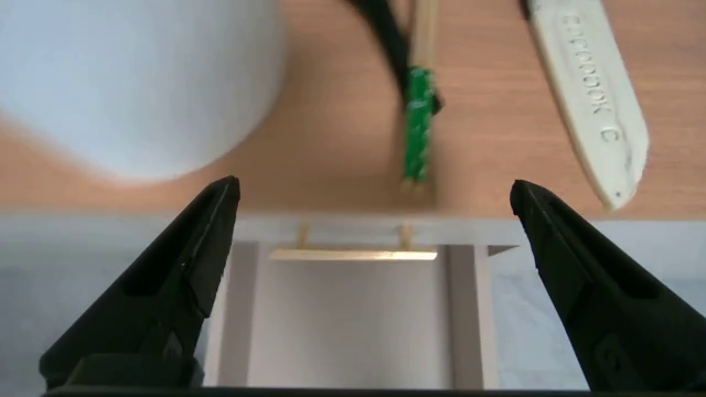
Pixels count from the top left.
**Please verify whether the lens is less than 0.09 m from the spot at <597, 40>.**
no

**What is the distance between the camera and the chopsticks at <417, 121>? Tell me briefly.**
The chopsticks at <417, 121> sit 0.193 m from the camera.

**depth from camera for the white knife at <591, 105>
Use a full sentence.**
Judging by eye, the white knife at <591, 105> is 0.203 m from the camera.

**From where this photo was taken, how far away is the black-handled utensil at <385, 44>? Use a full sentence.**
The black-handled utensil at <385, 44> appears at a camera distance of 0.218 m.

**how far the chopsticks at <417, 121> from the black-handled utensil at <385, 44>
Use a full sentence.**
Measured point to point, the chopsticks at <417, 121> and the black-handled utensil at <385, 44> are 0.060 m apart.

